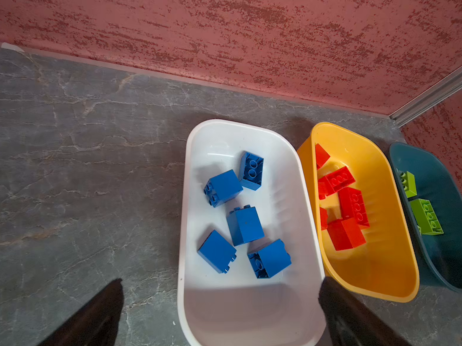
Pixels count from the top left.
Seen from the wrist camera, should the robot steer its gripper right or left to retreat from the blue brick seen at x=270, y=260? left
Turning the image 90 degrees counterclockwise, in which half would the yellow tub seen at x=374, y=269 land, bottom or top? top
For someone facing the lens head-on, which arm, left or right, would have to reach across their body to touch the yellow tub seen at x=374, y=269? right
